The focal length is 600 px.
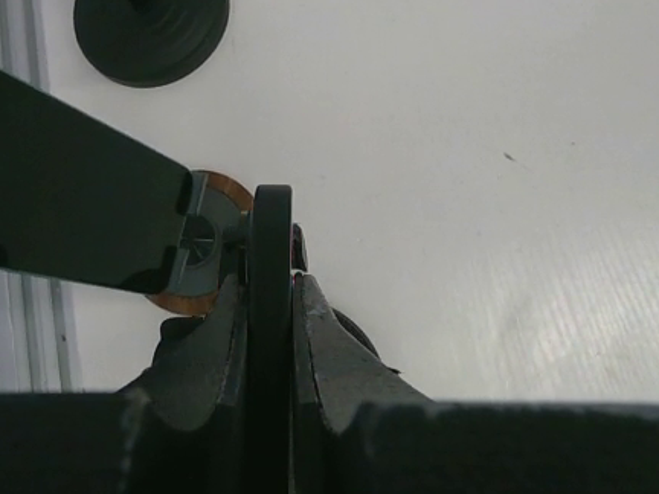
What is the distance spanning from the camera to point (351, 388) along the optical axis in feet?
0.27

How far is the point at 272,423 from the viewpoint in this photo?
0.11 metres

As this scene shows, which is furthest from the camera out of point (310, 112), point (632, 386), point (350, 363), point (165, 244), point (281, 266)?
point (310, 112)

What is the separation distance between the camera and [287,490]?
0.344 ft

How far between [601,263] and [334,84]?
0.638ft

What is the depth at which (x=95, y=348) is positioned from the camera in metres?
0.38

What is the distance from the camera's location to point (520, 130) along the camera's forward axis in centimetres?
37.3

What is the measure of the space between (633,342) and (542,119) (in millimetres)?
139

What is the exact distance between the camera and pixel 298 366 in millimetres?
91

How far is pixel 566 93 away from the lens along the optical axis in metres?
0.37

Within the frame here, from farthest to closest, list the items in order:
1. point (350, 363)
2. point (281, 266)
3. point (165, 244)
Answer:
1. point (165, 244)
2. point (281, 266)
3. point (350, 363)

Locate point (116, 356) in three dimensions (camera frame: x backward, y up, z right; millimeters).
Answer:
(-379, -70, -137)

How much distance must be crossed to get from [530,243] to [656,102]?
0.373 ft

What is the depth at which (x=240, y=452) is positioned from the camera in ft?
0.26

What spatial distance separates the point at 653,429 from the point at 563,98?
375 mm

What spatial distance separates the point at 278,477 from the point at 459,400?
266 millimetres

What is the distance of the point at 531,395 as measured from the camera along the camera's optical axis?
35.1 centimetres

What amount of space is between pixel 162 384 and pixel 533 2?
0.38 metres

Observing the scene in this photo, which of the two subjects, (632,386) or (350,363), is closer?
(350,363)

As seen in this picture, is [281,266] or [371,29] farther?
[371,29]

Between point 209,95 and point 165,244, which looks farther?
point 209,95

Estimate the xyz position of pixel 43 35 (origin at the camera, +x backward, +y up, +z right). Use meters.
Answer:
(-0.423, 0.158, -0.214)

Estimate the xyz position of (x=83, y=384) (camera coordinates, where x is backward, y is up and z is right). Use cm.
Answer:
(-37.9, -8.9, -16.0)
